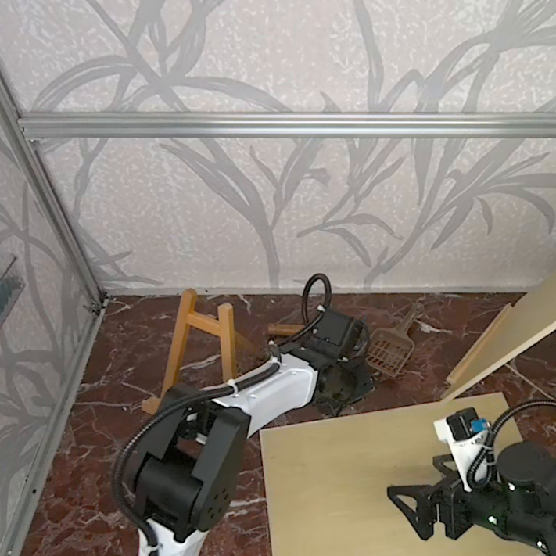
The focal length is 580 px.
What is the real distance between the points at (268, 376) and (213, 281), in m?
0.642
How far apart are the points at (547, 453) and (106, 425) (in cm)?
77.2
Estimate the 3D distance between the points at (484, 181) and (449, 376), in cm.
37.9
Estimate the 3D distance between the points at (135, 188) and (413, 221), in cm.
53.3
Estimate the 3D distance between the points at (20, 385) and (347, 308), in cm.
62.5
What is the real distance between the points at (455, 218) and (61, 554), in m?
0.903
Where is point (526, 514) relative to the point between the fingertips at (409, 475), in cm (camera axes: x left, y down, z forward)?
-10.6, 0.5, -16.2
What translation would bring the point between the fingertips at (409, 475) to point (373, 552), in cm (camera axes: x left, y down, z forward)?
4.2, 15.1, 12.9
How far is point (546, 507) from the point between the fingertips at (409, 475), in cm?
21.7
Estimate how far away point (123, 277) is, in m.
1.240
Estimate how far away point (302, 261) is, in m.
1.212
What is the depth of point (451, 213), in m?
1.132
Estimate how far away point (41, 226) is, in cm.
107.3
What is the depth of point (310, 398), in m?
0.749
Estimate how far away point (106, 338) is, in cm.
115.8
